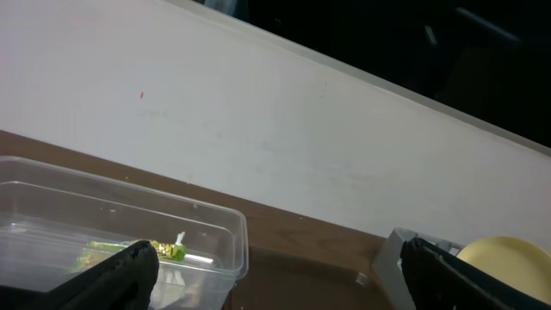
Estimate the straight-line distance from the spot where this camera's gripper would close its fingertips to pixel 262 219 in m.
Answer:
0.550

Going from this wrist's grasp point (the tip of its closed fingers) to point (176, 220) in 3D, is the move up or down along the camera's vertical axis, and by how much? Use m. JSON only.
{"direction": "down", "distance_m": 0.064}

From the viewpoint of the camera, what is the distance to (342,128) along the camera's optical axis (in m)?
0.651

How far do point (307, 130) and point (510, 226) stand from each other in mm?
681

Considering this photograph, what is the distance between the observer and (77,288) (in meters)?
0.062

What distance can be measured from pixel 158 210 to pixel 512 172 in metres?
0.872

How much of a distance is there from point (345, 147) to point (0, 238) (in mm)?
611

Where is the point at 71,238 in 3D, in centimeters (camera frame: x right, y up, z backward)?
(-29.2, -11.6, -39.1)

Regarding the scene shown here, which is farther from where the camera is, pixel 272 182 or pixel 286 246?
pixel 272 182

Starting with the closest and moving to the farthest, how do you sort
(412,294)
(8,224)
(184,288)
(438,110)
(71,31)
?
(412,294) → (184,288) → (8,224) → (71,31) → (438,110)

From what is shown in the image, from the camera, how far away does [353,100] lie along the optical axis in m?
0.632

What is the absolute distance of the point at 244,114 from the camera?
24.39 inches

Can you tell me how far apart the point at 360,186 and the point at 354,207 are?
6.3cm

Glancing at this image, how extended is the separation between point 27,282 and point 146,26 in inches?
18.07

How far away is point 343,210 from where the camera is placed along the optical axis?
72.7cm

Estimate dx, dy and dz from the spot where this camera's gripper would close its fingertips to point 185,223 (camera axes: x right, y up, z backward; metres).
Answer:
(-0.140, -0.070, -0.332)

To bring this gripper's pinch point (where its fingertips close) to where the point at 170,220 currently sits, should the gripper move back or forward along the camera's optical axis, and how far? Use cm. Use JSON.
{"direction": "forward", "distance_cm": 32.9}

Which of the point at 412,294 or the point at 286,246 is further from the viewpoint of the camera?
the point at 286,246

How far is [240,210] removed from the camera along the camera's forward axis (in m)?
0.636

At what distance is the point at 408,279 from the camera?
0.304 ft

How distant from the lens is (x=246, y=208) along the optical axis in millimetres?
649

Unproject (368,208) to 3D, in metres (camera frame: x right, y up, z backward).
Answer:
(0.238, -0.139, -0.733)

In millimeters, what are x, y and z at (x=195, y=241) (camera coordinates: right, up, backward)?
(-130, -135, -439)

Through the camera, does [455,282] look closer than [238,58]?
Yes

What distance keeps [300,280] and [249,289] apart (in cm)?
10.5

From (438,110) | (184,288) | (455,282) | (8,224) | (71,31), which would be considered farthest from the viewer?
(438,110)

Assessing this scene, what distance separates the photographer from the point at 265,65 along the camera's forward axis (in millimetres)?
589
